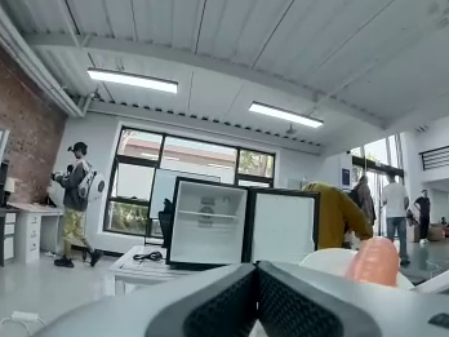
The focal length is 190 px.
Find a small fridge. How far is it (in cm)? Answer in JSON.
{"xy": [223, 224], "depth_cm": 122.5}
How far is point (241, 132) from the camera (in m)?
4.316
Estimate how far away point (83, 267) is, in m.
2.153
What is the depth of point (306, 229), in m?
1.061
